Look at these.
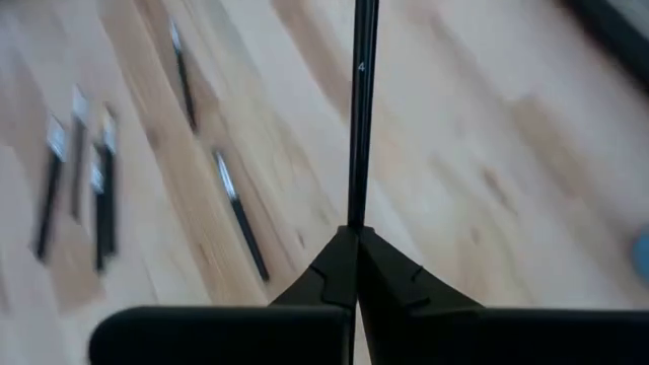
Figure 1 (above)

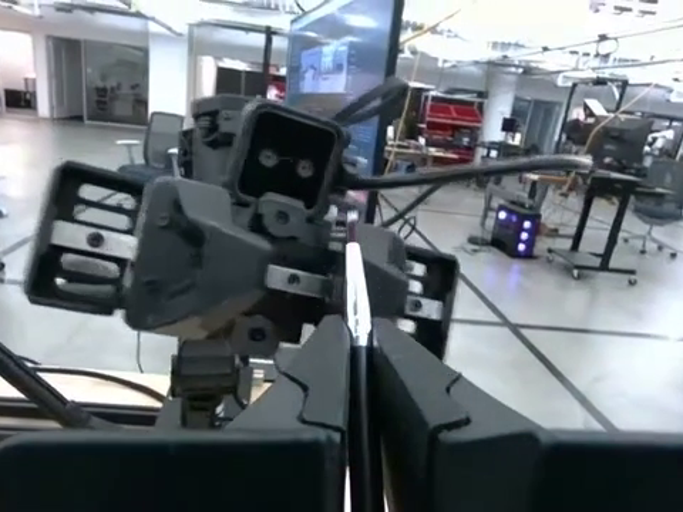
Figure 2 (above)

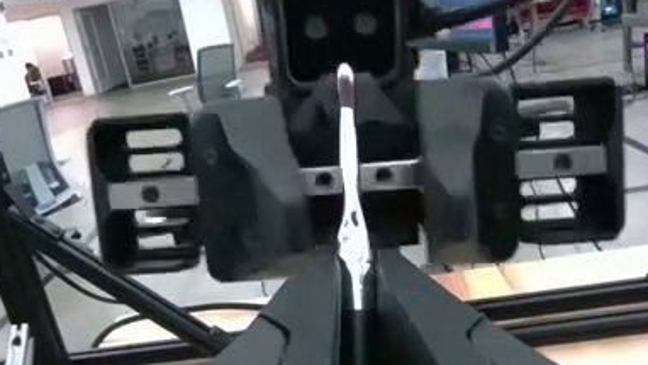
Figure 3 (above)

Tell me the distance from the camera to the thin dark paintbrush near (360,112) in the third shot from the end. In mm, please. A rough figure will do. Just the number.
97
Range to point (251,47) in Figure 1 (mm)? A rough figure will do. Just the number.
334
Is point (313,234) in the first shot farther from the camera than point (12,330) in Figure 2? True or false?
false
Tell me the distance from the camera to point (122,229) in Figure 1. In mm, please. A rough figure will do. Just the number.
308
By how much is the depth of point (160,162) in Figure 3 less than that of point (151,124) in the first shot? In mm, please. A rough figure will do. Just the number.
130
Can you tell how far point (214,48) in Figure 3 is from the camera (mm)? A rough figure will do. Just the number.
4392
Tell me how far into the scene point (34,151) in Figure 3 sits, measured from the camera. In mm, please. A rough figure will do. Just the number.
3004
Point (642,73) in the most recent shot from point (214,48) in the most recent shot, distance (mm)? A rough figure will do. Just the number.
3586
